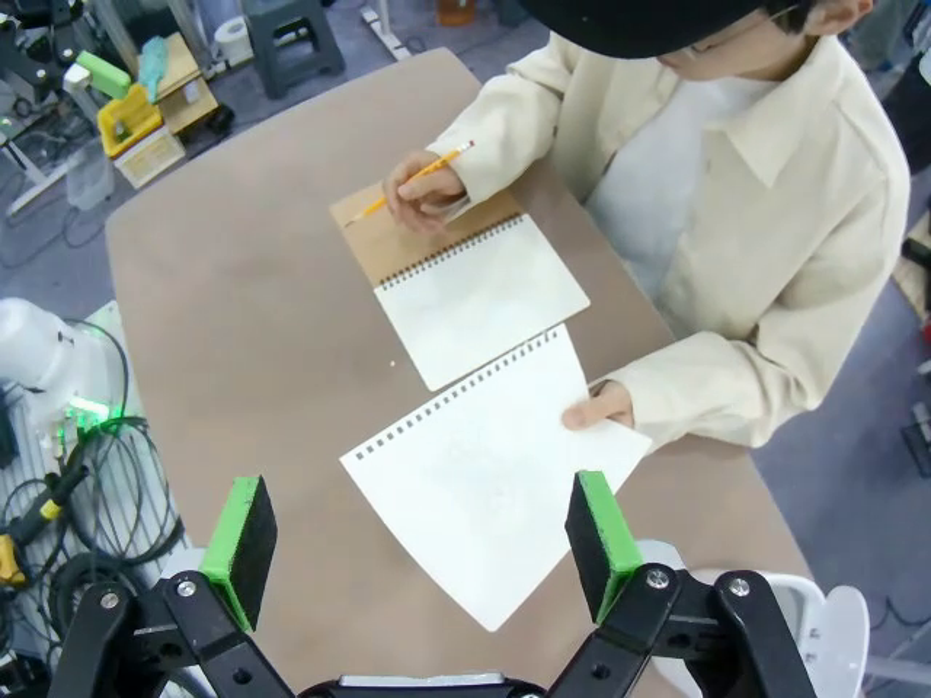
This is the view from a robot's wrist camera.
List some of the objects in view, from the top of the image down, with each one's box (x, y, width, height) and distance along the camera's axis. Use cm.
- white tape roll: [214, 16, 39, 49]; 181.1 cm
- yellow plastic bin: [97, 83, 66, 76]; 157.0 cm
- spiral notebook: [332, 186, 257, 205]; 59.3 cm

